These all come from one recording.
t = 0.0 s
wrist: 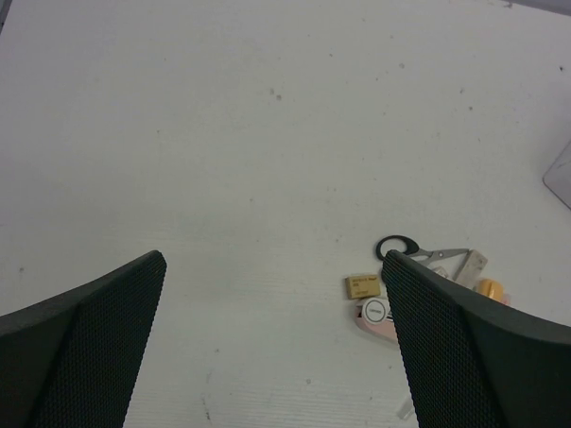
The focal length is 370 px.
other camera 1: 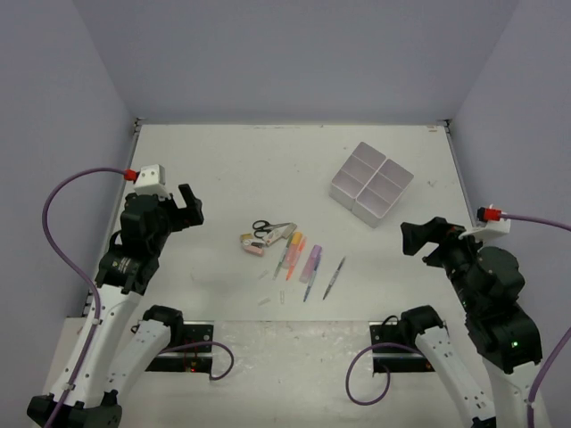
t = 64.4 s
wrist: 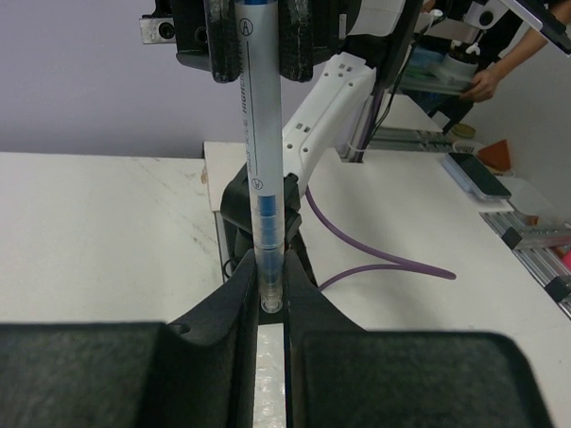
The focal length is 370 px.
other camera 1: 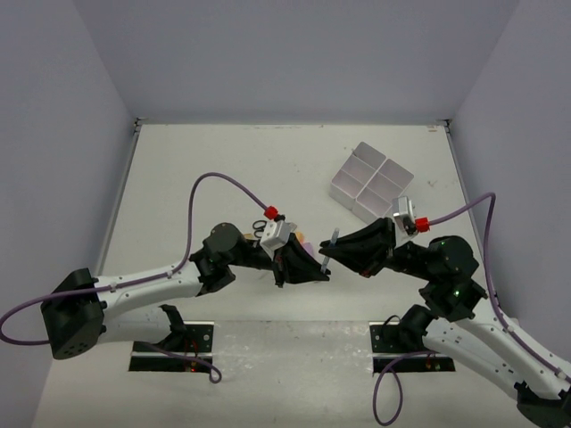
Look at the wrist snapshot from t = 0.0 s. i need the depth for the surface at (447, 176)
Close to 17.7 inches.
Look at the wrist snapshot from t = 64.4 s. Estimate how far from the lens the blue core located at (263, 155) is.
I'd estimate 3.8 inches.
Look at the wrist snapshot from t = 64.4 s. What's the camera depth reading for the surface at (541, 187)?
Somewhere near 90.3 inches.
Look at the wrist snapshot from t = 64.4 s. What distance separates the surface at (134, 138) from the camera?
Close to 26.1 inches.
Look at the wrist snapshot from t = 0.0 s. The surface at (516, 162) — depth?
The camera is 18.8 inches from the surface at (516, 162).
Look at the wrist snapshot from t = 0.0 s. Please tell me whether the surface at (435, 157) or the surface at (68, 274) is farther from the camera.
The surface at (435, 157) is the farther one.
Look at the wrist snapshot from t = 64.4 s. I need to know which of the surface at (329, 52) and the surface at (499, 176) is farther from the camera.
Looks like the surface at (499, 176).
